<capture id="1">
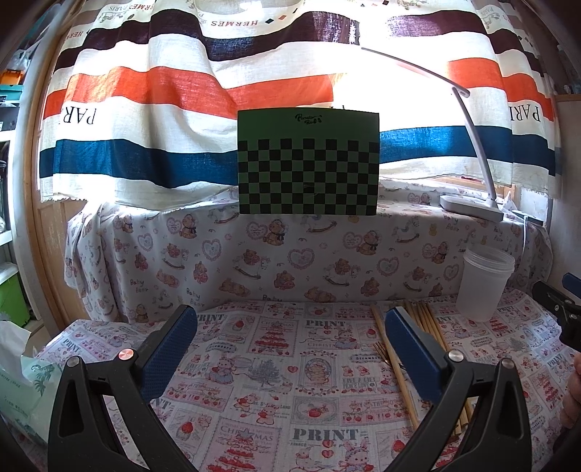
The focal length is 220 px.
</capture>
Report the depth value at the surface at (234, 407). 157 mm.
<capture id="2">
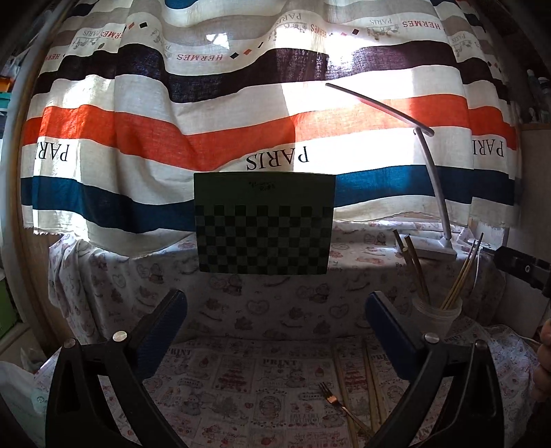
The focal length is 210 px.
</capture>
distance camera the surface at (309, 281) 300 mm.
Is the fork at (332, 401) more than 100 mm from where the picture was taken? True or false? True.
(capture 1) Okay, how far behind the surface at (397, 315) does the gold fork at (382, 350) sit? 134 mm.
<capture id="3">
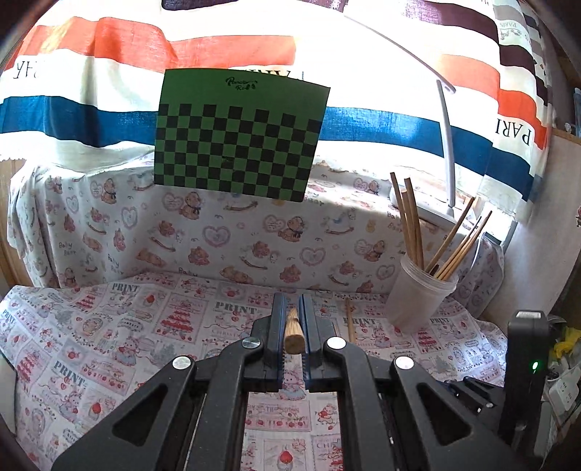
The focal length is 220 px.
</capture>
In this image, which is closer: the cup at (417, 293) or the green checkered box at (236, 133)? The green checkered box.
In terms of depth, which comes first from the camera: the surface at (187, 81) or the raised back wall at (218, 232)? The surface at (187, 81).
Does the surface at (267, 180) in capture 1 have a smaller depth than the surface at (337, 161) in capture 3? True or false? True.
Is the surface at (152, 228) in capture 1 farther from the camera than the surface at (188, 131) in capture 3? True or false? True.
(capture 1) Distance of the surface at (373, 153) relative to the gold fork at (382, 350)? 237 mm.
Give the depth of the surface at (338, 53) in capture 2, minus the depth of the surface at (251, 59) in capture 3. 70 mm.
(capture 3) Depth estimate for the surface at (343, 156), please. 354 mm.
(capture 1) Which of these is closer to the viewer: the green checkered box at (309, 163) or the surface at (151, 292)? The green checkered box at (309, 163).
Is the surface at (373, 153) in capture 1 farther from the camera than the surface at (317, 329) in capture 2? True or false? False.
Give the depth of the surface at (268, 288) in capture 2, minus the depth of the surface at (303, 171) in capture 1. 45 mm.
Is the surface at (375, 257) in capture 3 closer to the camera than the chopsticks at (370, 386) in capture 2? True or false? False.
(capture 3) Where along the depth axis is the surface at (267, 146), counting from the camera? 207 mm.
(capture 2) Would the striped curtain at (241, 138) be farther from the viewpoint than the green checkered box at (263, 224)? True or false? True.
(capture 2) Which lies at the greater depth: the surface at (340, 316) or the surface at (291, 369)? The surface at (340, 316).
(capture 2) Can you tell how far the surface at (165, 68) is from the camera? 252 mm.
